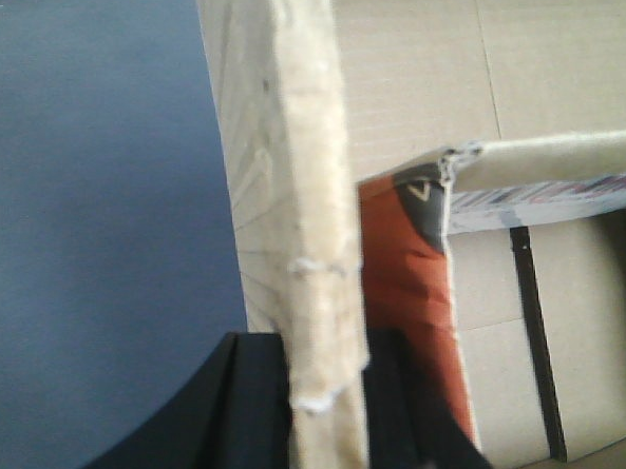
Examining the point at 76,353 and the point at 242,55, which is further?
the point at 76,353

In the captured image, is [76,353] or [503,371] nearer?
[503,371]

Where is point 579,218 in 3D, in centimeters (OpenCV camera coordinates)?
(15.0, -0.9, 29.8)

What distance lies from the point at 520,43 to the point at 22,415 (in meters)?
0.464

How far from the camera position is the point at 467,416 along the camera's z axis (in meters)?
0.092

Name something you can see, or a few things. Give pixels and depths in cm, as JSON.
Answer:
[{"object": "tan cardboard box", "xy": [411, 71], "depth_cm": 29.1}]

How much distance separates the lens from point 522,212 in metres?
0.212

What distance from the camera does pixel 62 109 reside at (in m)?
0.580

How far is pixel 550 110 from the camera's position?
30.6 cm

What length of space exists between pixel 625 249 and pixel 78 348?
42.8cm

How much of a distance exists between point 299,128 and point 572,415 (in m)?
0.283

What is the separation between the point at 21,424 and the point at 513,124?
1.429 ft

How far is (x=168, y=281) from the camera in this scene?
0.506m

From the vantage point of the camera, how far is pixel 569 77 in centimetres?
31.0

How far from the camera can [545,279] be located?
0.980ft

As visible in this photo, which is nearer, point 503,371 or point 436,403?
point 436,403

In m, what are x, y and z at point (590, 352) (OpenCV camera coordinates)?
(0.156, 0.066, 0.300)

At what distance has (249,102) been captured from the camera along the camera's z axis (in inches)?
4.19
